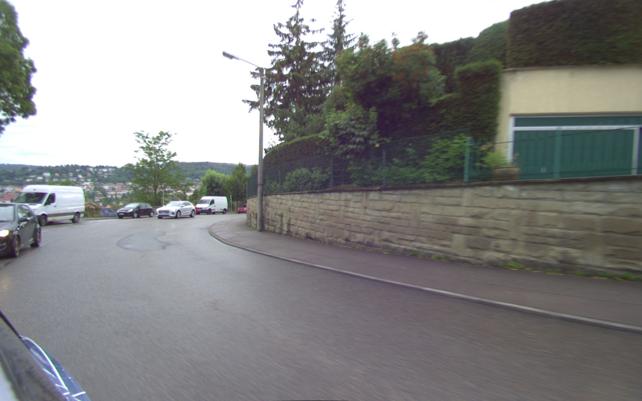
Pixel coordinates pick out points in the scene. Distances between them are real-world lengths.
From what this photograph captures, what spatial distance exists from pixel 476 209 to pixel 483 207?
159 millimetres

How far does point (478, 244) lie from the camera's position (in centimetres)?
754

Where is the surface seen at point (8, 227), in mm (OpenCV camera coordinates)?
(-8500, 741, 9212)

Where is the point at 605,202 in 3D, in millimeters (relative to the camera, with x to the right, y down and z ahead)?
(5237, 59, 6045)

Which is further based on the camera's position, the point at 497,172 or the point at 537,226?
the point at 497,172

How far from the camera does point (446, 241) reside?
8.12 meters

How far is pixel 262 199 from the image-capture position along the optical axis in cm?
1688

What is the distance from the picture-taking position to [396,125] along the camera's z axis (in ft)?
33.9

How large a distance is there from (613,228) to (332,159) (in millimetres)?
7380

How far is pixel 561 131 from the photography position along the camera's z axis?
251 inches

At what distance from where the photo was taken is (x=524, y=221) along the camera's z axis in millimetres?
6961

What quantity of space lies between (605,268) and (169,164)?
46.4 m

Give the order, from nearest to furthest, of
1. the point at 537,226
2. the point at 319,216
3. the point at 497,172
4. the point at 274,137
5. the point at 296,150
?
the point at 537,226 < the point at 497,172 < the point at 319,216 < the point at 296,150 < the point at 274,137

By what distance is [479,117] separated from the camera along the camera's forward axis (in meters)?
8.31

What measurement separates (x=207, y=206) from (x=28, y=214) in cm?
3393

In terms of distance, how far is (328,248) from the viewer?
1013 centimetres

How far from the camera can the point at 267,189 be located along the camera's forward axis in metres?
17.9

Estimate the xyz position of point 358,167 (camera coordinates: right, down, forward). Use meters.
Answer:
(1.33, -0.97, 10.36)

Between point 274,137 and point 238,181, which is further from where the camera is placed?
point 238,181

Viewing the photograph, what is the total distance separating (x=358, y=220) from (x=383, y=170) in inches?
65.0

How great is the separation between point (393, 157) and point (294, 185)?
532 cm

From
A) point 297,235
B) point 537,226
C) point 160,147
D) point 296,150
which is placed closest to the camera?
point 537,226

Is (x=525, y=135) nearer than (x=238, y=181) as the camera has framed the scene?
Yes
